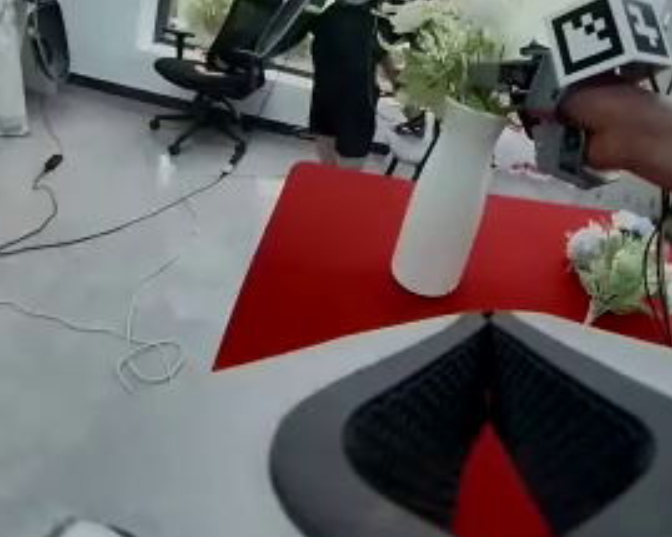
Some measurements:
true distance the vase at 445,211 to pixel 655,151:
0.23 m.
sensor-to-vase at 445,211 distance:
0.40 m.
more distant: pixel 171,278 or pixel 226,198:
Pixel 226,198.
